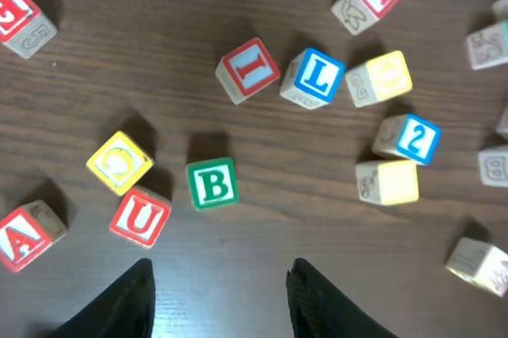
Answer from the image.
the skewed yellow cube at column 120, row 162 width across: 3.0 cm
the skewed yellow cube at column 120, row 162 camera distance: 19.1 cm
